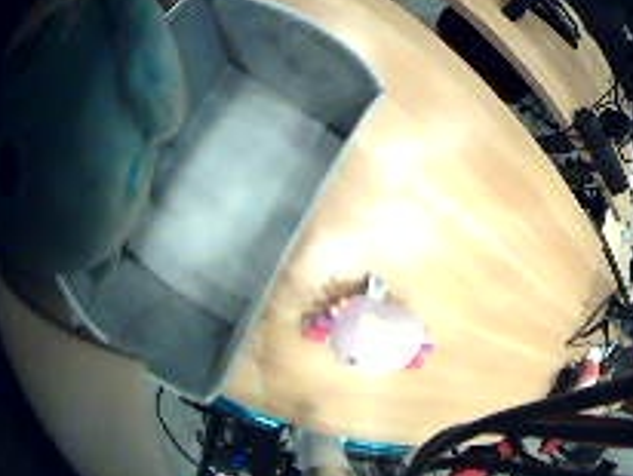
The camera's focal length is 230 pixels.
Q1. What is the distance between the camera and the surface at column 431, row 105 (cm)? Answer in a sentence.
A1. From the lens, the surface at column 431, row 105 is about 30.8 cm away.

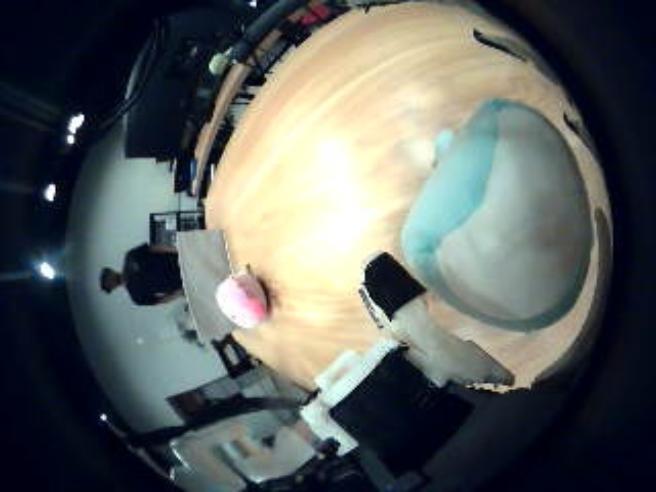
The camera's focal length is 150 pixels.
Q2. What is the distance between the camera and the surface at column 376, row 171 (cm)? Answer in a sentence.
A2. From the lens, the surface at column 376, row 171 is about 13.8 cm away.

